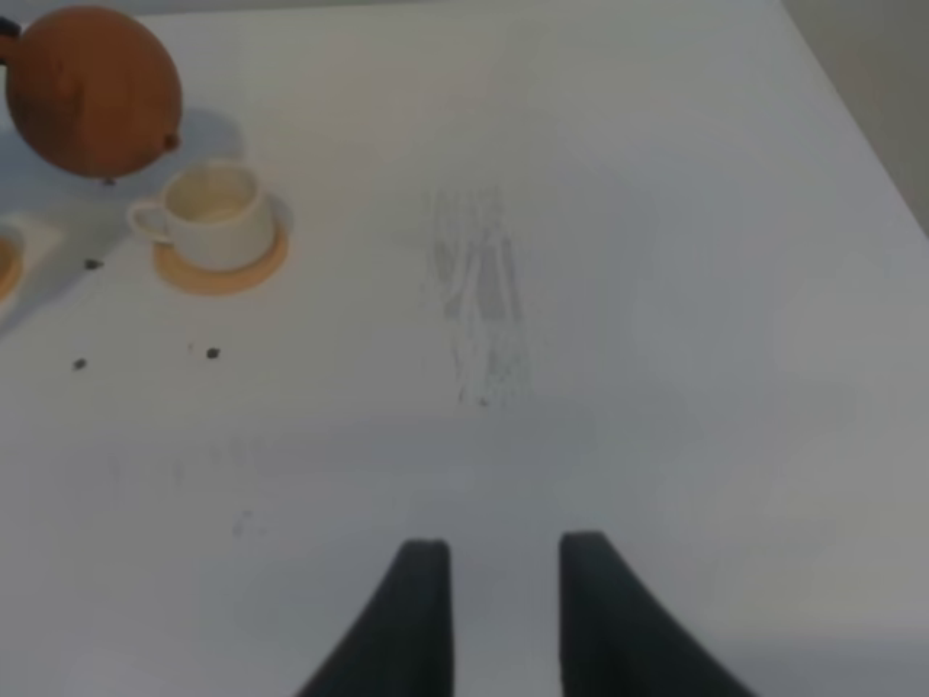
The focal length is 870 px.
<question>How far sideways must you move the gripper to be aligned with the brown teapot? Report lengths in centimeters. Return JSON. Count right as positive.</question>
<answer>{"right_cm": -17.3}</answer>
<question>Along the gripper's own up/down axis, how far is the brown teapot from the gripper's pointing line? Report lengths in centimeters. Return JSON. Use signs: + is down.</question>
<answer>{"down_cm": -3.6}</answer>
<question>Estimate how much forward motion is left before the fingertips draw level with the brown teapot. Report lengths in centimeters. Return JSON.</question>
<answer>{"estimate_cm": 32.5}</answer>
